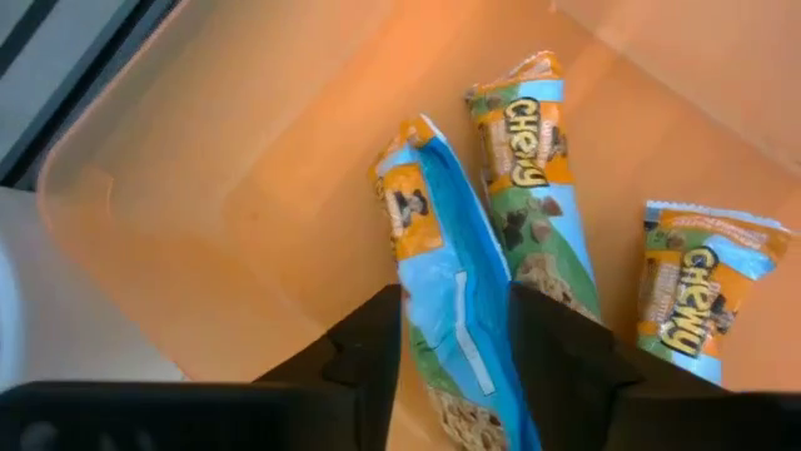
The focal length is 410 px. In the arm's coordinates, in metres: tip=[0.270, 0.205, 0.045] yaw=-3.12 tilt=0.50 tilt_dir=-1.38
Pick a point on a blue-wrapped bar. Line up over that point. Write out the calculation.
Blue-wrapped bar: pixel (457, 320)
Where the gripper would land: (441, 298)
Offset right in the picture ~ 0.005 m
Offset up in the picture ~ -0.007 m
Picture right, in the arm's axes = (cos(yaw), sin(yaw)) = (cos(-3.12), sin(-3.12)) = (-1.000, -0.022)
Picture up, in the arm's axes = (-sin(yaw), cos(yaw)) = (0.022, -1.000)
Move = offset right * picture right + offset up * picture up = 0.005 * (-1.000, -0.022) + (-0.007) * (0.022, -1.000) = (-0.005, 0.007) m
Target = tip + move = (0.270, 0.205) + (-0.005, 0.007) = (0.265, 0.212) m
Length of the move = sqrt((-0.005)**2 + 0.007**2) = 0.009 m
Lined up before moving (within 0.02 m)? 0.009 < 0.02, so yes
